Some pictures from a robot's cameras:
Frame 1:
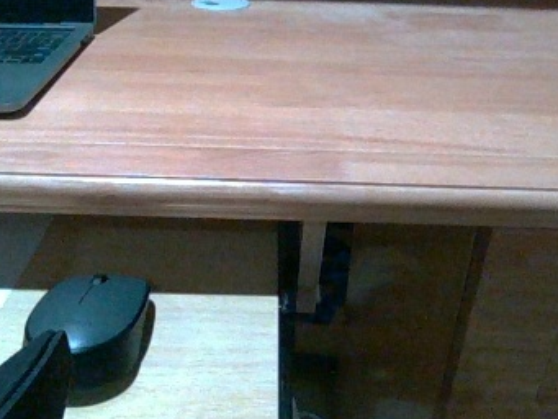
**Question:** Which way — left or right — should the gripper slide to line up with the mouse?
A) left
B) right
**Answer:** A) left

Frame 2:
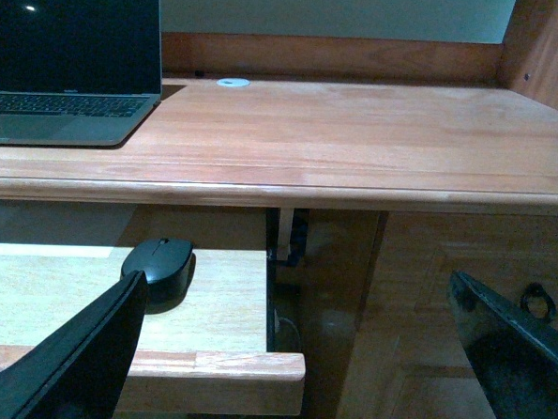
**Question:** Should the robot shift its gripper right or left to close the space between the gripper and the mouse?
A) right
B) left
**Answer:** B) left

